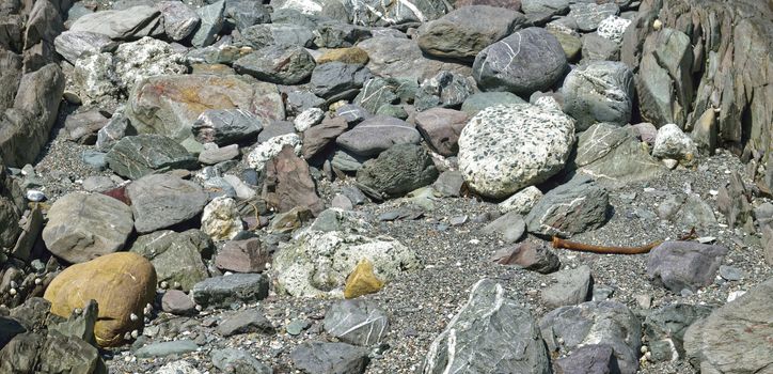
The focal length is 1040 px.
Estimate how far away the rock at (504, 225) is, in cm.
910.2
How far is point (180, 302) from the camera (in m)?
8.367
